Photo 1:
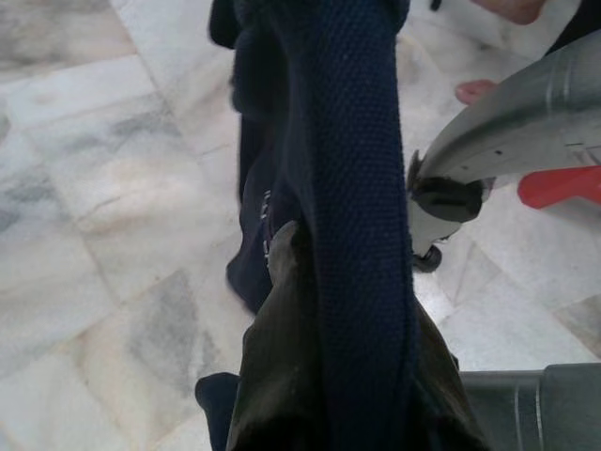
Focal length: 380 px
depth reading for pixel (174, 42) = 89.4 cm
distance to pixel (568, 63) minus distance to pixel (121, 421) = -39.6 cm
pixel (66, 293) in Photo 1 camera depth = 72.4 cm
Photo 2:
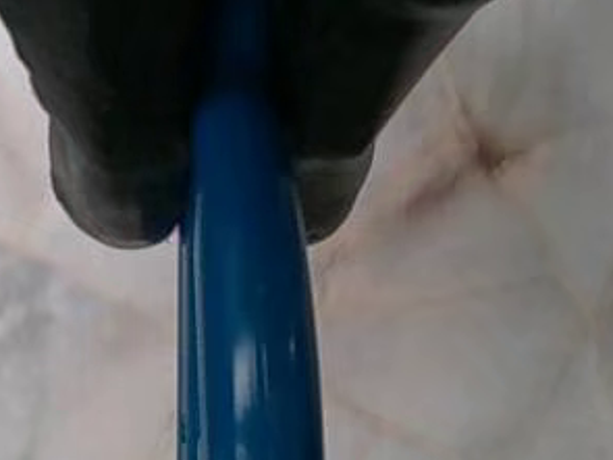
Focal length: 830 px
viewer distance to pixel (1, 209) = 61.7 cm
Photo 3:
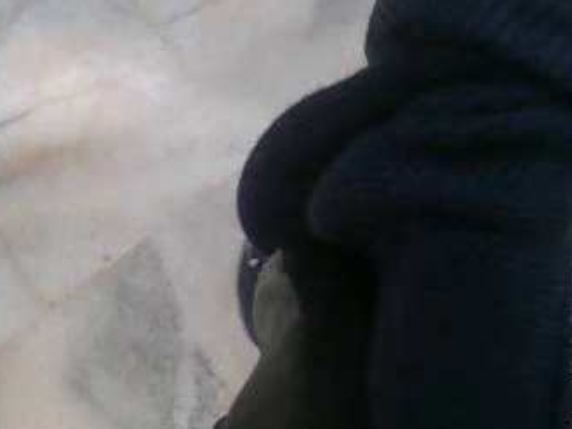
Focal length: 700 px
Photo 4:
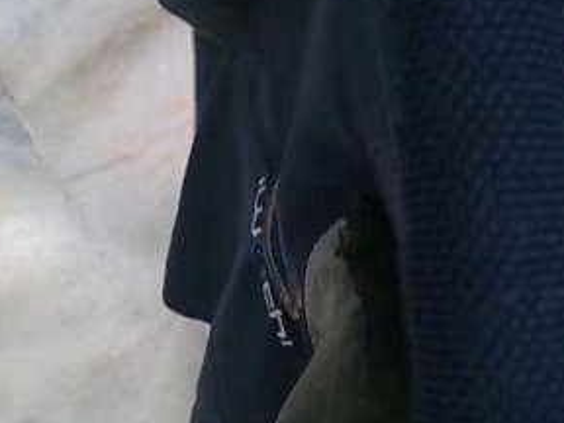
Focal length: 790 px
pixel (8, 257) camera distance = 84.3 cm
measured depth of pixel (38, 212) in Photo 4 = 86.3 cm
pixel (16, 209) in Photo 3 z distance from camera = 78.3 cm
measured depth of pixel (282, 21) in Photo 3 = 80.2 cm
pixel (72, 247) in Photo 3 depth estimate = 77.3 cm
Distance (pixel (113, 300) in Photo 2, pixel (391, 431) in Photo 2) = 23.8 cm
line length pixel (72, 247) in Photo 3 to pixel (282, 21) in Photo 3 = 34.6 cm
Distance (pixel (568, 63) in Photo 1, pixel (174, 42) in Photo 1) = 86.0 cm
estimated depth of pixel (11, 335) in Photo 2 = 62.1 cm
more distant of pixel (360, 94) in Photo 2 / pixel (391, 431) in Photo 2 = pixel (391, 431) in Photo 2
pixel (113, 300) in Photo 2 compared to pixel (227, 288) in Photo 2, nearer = pixel (227, 288) in Photo 2
